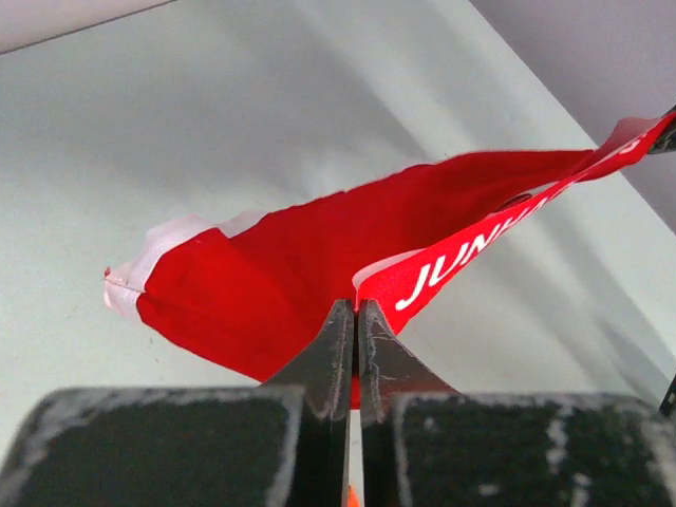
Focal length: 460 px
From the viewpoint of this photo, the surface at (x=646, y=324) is 21.9 inches away.
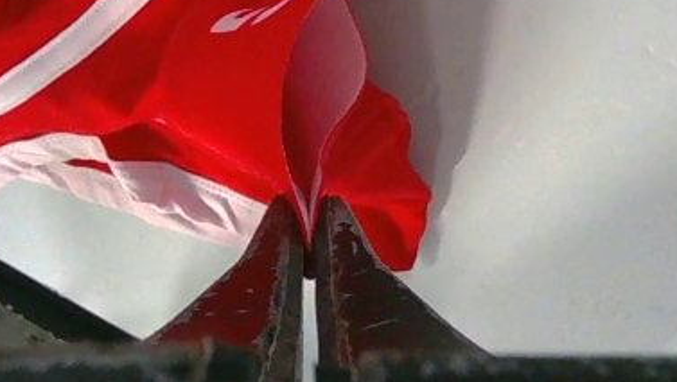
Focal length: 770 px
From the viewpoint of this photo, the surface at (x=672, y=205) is 8.2 inches away.
